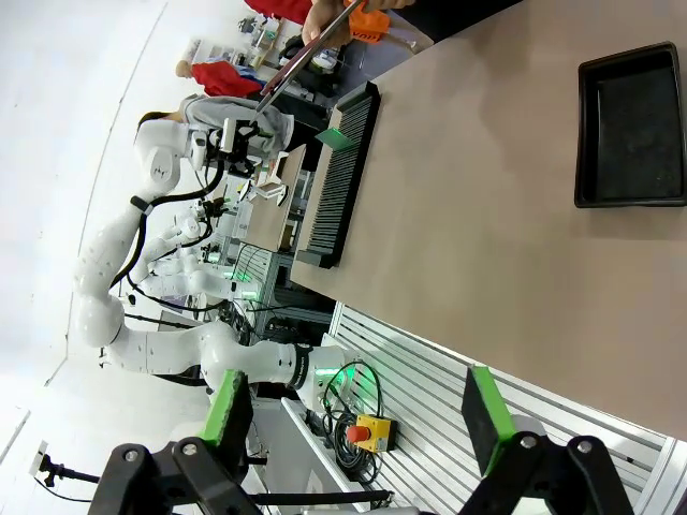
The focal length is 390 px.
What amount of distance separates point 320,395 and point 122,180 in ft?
14.749

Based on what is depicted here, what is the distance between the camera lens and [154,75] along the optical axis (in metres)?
4.156

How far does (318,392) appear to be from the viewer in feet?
3.313

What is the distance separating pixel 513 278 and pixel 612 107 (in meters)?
0.246

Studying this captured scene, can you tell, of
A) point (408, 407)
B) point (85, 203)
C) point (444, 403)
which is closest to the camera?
point (444, 403)

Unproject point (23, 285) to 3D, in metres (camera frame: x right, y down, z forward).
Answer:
(-4.221, 0.262, 3.808)

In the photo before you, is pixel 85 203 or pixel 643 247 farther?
pixel 85 203

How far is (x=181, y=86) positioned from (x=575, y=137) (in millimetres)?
5120

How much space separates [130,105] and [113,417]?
12.333ft

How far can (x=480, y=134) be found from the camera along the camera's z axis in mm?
559

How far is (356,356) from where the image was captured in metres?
1.024

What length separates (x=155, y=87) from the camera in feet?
13.778

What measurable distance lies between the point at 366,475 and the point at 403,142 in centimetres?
77.5

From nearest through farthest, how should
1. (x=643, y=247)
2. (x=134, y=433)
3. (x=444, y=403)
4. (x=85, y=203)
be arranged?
1. (x=643, y=247)
2. (x=444, y=403)
3. (x=134, y=433)
4. (x=85, y=203)

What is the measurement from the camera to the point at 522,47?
49.7cm

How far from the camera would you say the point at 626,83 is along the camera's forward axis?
32.5cm

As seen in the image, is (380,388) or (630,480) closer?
(630,480)

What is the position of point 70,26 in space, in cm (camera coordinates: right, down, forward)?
(-361.0, -315.1, 342.1)

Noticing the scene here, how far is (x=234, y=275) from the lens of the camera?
9.261 feet

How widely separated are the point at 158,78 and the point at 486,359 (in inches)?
205.10

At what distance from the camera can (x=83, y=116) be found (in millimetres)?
3839

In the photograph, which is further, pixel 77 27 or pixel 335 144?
pixel 77 27

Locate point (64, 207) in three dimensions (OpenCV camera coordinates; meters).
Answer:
(-3.552, -0.740, 3.962)
